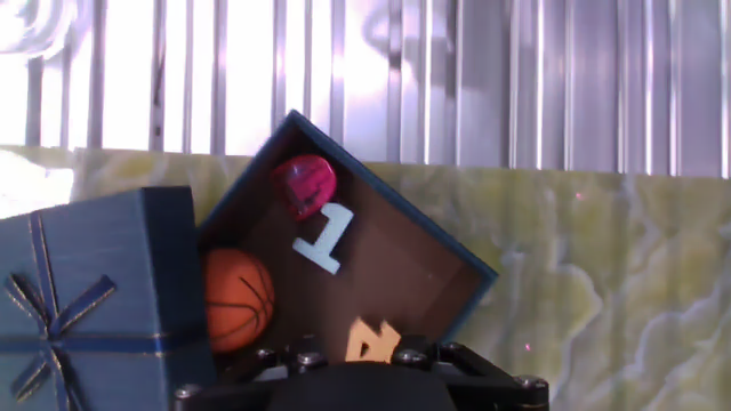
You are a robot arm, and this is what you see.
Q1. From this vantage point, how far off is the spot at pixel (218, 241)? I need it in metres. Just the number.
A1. 0.321

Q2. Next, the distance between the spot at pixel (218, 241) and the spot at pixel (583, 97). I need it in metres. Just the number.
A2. 0.267

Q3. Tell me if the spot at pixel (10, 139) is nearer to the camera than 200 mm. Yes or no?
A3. no

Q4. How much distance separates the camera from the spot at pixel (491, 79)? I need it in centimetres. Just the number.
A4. 36.2

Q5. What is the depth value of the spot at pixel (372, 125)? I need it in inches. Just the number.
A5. 14.0

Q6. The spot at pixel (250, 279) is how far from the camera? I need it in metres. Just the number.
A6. 0.292

